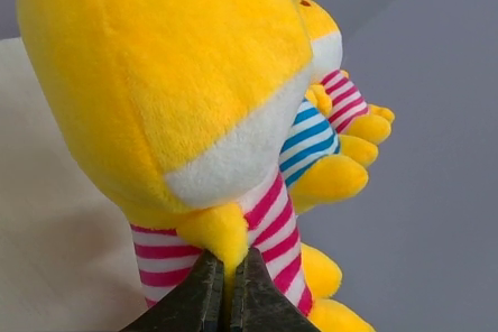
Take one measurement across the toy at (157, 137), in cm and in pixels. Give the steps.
Actual size ≈ 6.0 cm
Edges: (74, 157), (299, 104)
Size in the image = √((299 - 74)² + (157 - 104)²) = 231 px
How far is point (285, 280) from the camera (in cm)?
15.4
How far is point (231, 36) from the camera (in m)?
0.107
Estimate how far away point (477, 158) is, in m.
0.816
